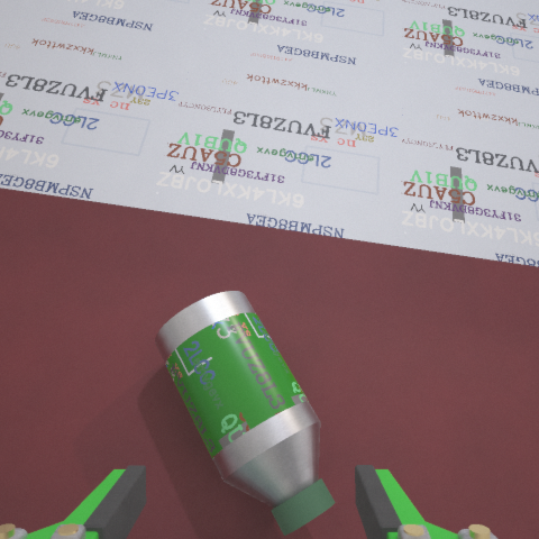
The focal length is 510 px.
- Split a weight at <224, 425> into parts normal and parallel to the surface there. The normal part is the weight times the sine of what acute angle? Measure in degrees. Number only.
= 51
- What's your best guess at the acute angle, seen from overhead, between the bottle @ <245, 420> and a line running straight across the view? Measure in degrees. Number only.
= 60
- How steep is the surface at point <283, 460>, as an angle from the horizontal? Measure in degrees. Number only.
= 35
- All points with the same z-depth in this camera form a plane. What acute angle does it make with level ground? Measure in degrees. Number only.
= 28
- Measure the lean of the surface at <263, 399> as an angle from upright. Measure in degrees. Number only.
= 83
